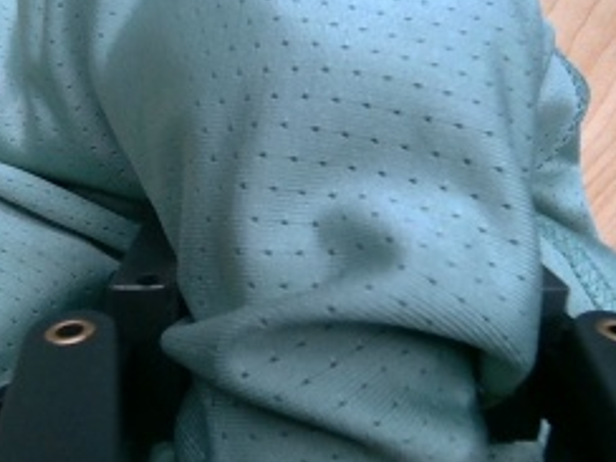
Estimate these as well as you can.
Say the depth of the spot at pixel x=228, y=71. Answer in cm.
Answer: The depth is 7.0 centimeters.
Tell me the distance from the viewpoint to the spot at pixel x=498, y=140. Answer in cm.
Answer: I'd estimate 7.1 centimeters.
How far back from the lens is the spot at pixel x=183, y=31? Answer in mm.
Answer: Around 74 millimeters.
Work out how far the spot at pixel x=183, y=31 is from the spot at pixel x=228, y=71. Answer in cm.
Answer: About 1.0 centimeters apart.
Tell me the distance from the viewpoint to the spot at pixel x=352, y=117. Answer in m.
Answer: The camera is 0.069 meters from the spot at pixel x=352, y=117.
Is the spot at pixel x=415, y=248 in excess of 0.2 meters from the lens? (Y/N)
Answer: N.
